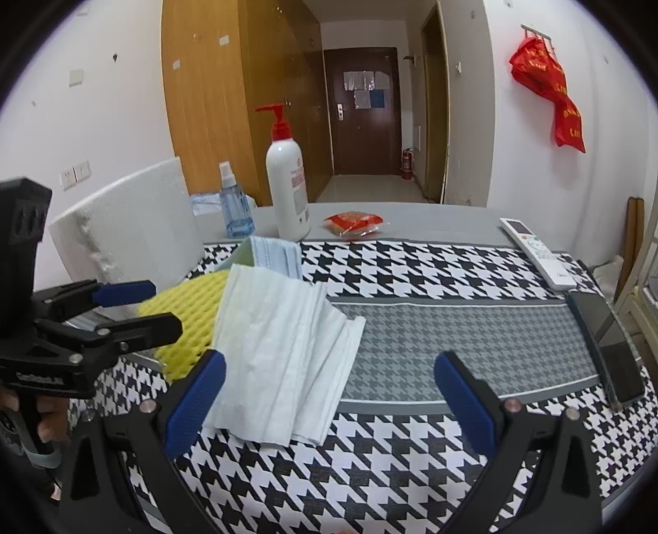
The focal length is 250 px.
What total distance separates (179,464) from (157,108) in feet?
5.78

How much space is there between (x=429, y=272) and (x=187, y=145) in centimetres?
162.6

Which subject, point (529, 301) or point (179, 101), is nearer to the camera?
point (529, 301)

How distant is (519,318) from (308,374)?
214 millimetres

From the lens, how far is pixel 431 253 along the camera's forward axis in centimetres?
31.2

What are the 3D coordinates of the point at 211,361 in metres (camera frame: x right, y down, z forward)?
(-0.050, 0.035, 0.095)

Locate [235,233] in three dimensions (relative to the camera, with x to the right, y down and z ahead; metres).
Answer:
(-0.155, -0.077, 0.395)

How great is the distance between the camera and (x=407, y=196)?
8.731 feet

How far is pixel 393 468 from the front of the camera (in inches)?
4.74

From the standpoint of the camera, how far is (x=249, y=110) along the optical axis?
1120mm

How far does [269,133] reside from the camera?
1.40 metres

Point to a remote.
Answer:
(539, 253)

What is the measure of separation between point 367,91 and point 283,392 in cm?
383.3

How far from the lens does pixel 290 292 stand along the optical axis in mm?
174

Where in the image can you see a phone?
[609,345]

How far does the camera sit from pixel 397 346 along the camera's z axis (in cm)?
20.0

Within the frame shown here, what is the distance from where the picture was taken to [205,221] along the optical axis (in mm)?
487

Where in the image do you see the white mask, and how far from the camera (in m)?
[284, 349], 0.157 m

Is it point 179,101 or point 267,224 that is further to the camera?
point 179,101

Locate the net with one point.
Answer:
[189, 321]

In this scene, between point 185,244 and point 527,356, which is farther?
point 185,244
